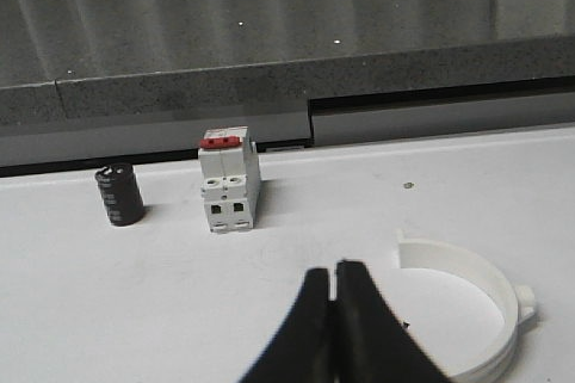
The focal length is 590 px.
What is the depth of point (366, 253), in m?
0.427
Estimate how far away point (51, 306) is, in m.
0.412
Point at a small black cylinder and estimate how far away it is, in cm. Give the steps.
Location: (121, 195)
Endpoints: (111, 165), (130, 224)
Apparent size = sqrt((130 - 111)^2 + (224 - 165)^2) = 62 px
Actual size: about 5.2 cm
Depth = focal length * actual size / apparent size = 590 * 5.2 / 62 = 49.5 cm
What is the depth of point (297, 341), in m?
0.084
